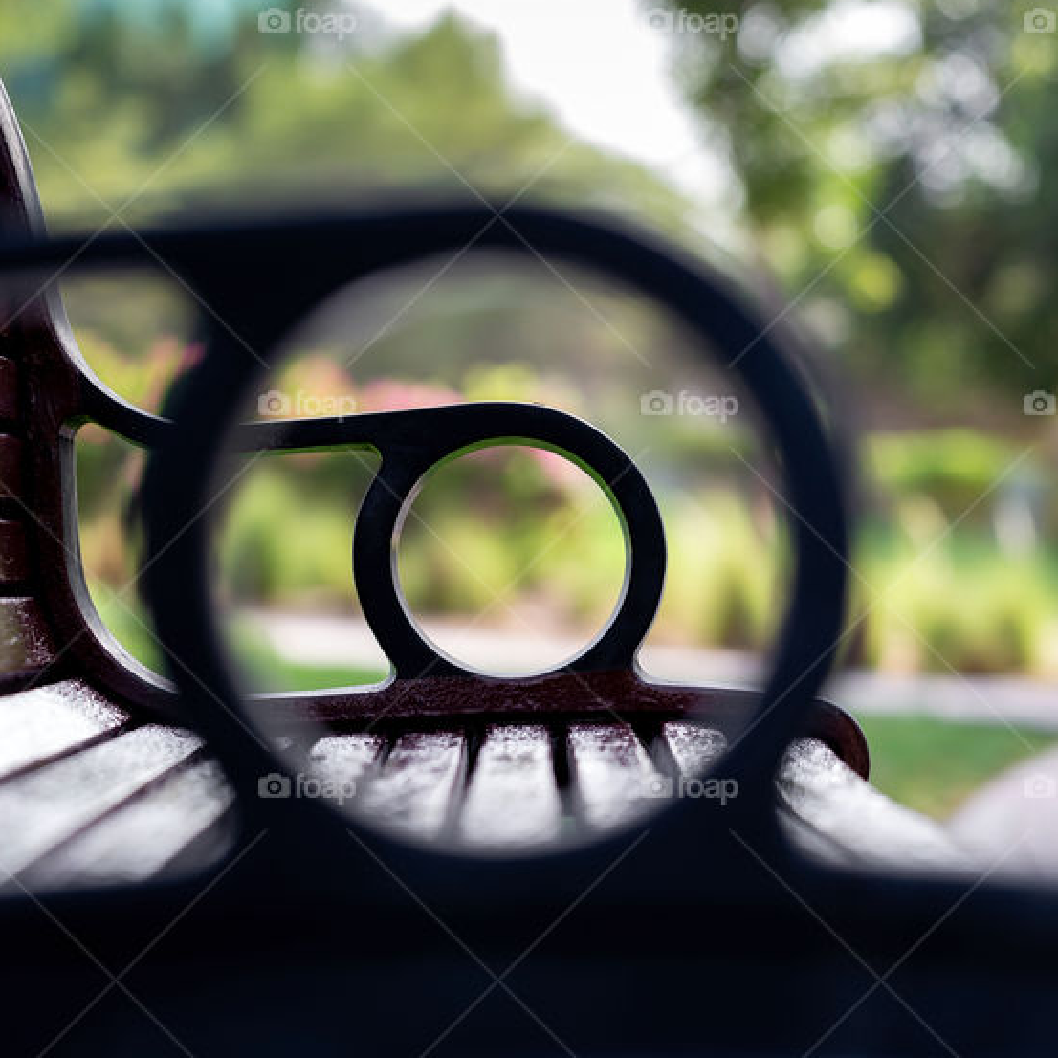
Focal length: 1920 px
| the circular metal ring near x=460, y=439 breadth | 189 mm |
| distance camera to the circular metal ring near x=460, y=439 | 1196 mm |
